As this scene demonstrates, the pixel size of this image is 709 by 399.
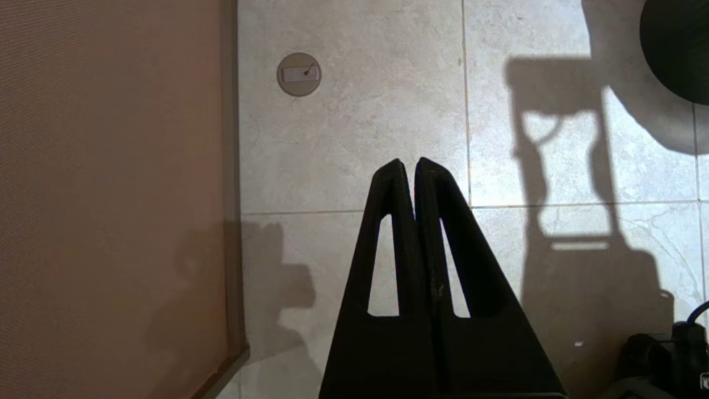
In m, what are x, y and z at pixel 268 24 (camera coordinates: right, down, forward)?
(-0.119, -0.237, 0.635)

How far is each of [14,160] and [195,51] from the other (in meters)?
0.293

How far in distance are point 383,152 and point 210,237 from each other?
24.6 centimetres

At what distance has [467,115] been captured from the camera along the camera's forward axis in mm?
625

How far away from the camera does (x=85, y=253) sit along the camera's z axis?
31.1 cm

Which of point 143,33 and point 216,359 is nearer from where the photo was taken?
point 143,33

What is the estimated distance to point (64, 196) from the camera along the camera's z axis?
292 millimetres

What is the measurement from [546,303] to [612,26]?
0.381 metres

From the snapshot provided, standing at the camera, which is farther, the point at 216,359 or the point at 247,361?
the point at 247,361

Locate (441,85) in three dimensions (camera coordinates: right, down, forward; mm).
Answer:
(113, -153, 627)

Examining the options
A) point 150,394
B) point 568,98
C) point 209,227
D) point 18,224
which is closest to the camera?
point 18,224

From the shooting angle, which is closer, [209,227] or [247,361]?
[209,227]

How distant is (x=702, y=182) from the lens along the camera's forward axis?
1.997 ft

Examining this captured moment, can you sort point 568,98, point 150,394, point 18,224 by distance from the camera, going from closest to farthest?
point 18,224 → point 150,394 → point 568,98

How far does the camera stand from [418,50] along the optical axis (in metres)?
0.630

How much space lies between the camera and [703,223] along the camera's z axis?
60.7cm

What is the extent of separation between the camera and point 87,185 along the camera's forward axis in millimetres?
317

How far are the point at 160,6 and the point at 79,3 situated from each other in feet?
0.413

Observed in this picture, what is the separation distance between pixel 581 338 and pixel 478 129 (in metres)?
0.305

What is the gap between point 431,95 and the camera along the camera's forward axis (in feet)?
2.058

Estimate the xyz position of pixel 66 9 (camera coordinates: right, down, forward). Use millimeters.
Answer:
(-182, -121, 298)

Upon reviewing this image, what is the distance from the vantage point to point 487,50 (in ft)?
2.059

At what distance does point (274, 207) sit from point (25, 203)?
376 mm
